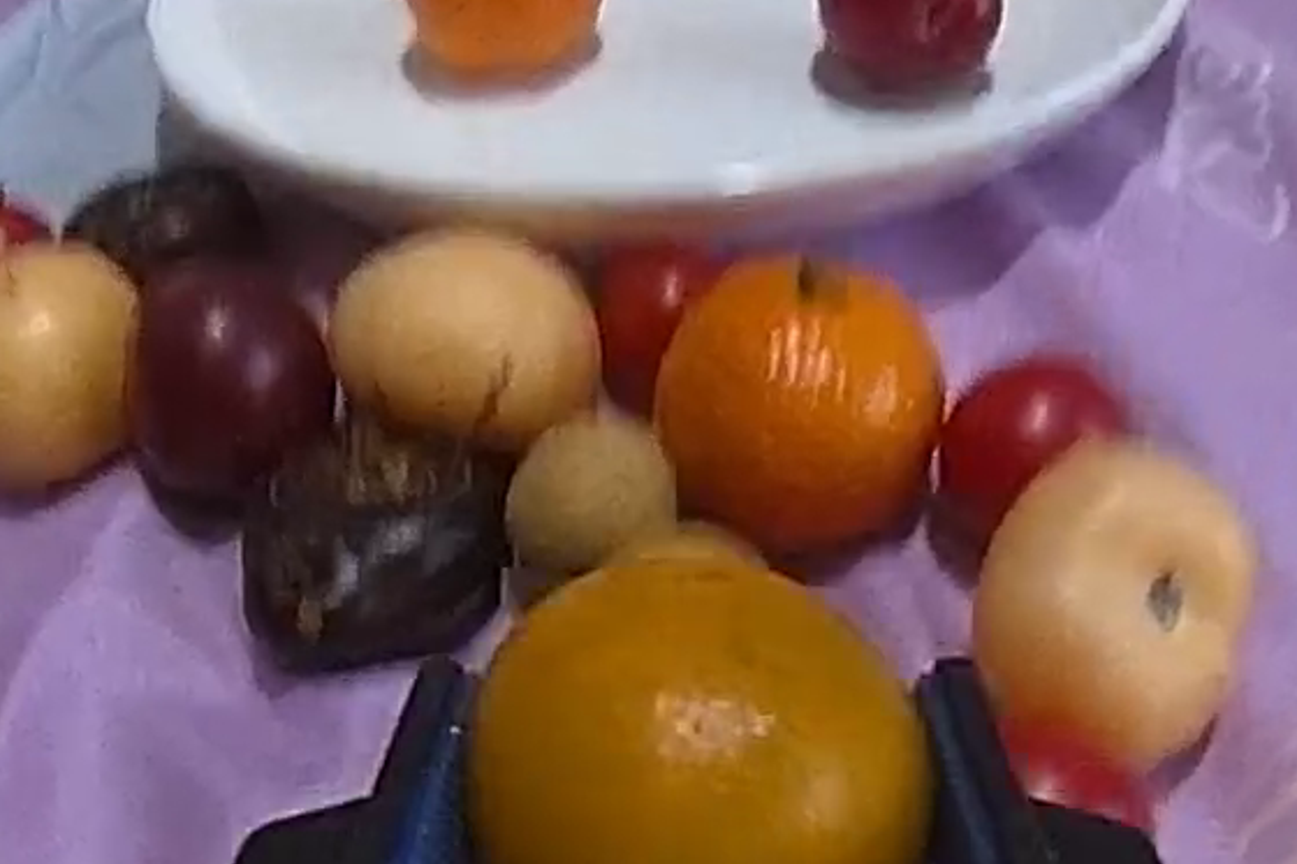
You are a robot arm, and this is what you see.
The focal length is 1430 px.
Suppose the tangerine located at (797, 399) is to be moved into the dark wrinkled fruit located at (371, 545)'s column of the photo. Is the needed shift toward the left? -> Yes.
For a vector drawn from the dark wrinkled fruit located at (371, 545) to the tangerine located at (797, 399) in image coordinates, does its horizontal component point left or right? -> Right.
